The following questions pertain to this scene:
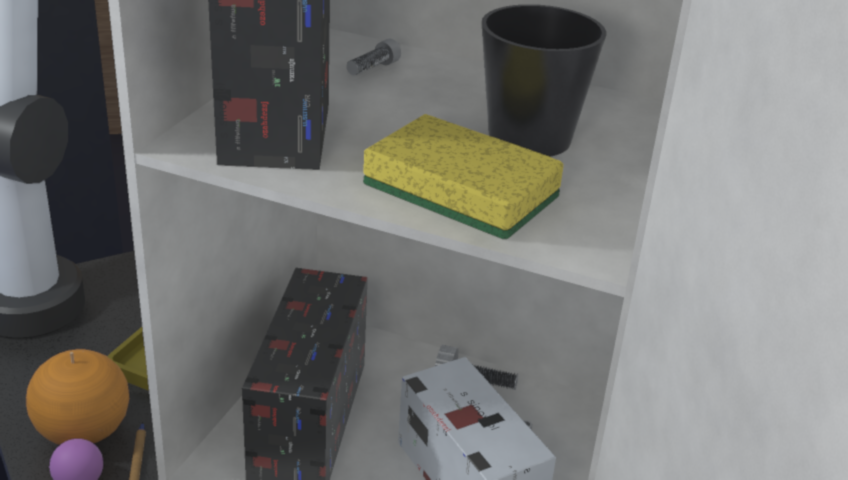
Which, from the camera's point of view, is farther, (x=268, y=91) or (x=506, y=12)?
(x=506, y=12)

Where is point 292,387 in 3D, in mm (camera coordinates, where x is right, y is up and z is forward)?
(-98, -110, 794)

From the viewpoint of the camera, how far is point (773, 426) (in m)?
0.43

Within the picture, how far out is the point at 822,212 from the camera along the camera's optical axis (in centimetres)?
38.4

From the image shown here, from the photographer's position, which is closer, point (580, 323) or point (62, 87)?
point (580, 323)

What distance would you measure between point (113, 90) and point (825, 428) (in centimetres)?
304.1

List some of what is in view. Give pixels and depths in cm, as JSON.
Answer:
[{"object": "cup", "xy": [538, 78], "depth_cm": 67.0}, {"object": "bolt", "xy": [375, 58], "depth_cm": 80.6}]

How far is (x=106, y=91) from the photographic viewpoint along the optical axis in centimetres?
317.9

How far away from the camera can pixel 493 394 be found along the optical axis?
2.764ft

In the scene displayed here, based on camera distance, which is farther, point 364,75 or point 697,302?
point 364,75

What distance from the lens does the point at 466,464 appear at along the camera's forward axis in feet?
2.58

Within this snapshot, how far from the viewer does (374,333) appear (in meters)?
1.02

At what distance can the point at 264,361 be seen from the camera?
2.681ft

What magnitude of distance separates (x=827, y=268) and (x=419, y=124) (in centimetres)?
34.9

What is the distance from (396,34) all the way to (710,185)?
435 mm

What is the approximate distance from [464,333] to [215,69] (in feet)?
1.40

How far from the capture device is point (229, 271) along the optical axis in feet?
2.79

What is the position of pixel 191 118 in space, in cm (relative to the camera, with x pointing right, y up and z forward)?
(-16.0, 8.4, 72.9)
